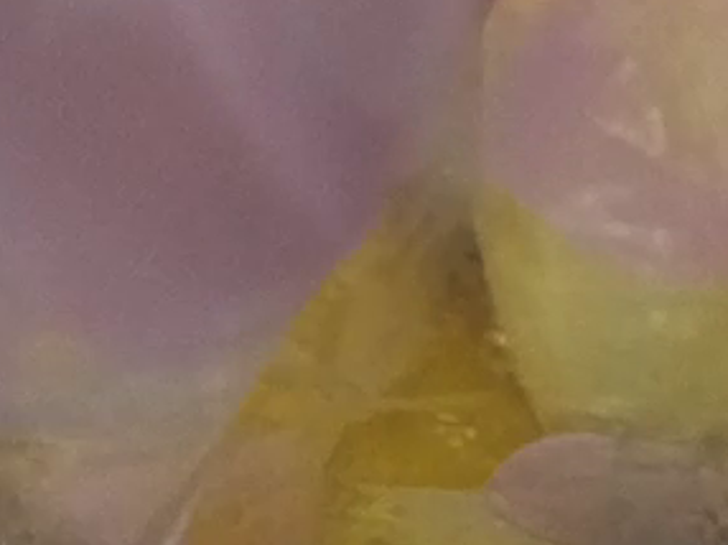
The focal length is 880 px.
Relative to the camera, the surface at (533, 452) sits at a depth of 12 cm.
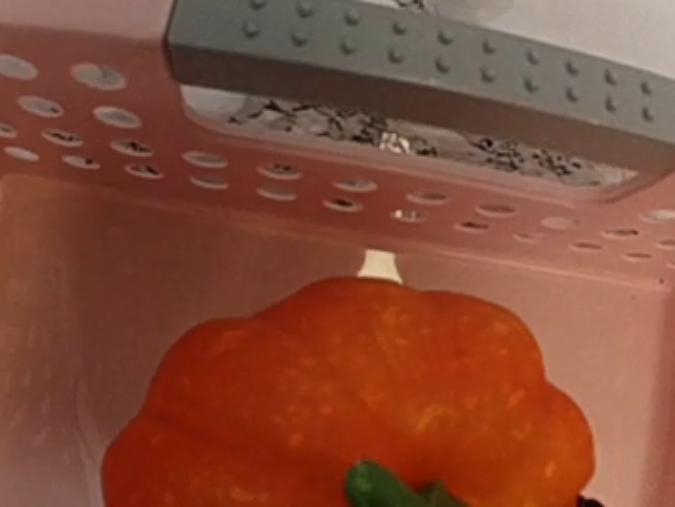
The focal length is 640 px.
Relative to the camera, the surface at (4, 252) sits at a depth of 15 cm.
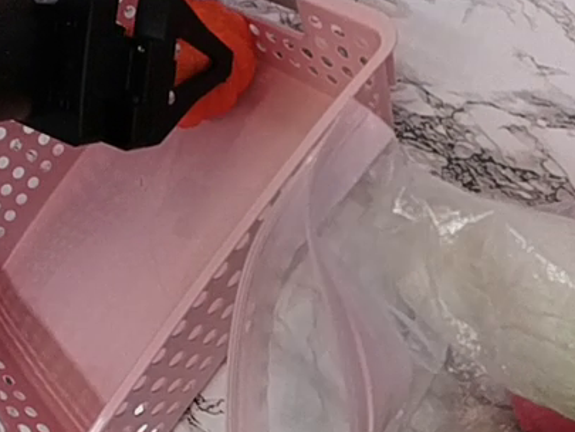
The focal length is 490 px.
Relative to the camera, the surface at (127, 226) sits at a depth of 31 cm.
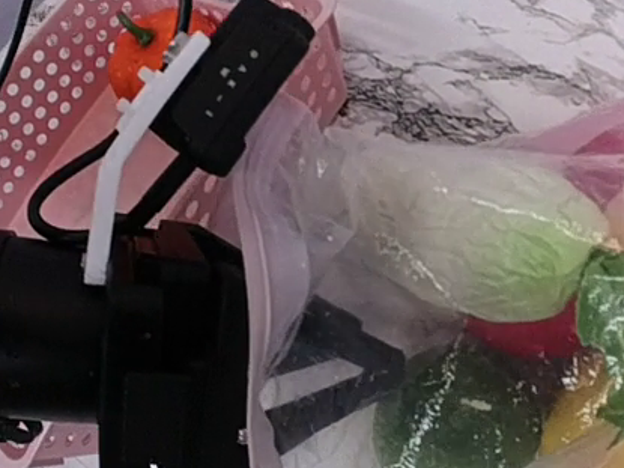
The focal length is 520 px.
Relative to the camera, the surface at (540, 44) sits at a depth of 30 cm.
